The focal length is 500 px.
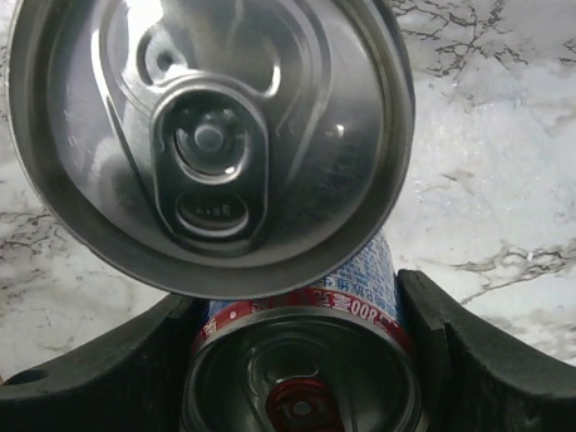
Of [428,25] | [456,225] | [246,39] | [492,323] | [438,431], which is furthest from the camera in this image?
[492,323]

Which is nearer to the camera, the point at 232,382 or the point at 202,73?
the point at 202,73

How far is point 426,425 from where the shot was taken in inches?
4.15

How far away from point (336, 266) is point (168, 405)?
4.7 centimetres

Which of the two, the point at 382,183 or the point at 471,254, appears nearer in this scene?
the point at 382,183

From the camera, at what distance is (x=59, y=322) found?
272mm

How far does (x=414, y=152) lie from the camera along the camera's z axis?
0.217 m

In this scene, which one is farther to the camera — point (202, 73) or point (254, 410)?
point (254, 410)

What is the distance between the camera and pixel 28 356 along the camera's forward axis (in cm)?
28.4

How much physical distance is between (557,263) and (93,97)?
23.9 centimetres

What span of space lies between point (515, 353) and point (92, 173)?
73 millimetres

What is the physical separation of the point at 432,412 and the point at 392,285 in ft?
0.106

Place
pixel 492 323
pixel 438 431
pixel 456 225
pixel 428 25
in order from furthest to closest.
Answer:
pixel 492 323 > pixel 456 225 > pixel 428 25 > pixel 438 431

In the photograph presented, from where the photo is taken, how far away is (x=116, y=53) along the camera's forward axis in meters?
0.064

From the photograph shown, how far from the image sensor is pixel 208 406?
0.111 meters

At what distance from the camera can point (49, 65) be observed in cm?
6.7

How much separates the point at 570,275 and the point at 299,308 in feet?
0.664

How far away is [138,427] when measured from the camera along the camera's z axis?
8.1 centimetres

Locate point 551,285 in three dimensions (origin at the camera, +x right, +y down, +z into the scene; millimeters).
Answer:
(137, 36, 245)

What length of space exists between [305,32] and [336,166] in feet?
0.061

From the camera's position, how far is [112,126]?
69 mm

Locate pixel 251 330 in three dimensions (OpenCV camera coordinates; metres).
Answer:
(-0.007, 0.023, 0.102)

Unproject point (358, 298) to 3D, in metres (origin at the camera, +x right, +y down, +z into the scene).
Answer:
(0.015, 0.017, 0.104)
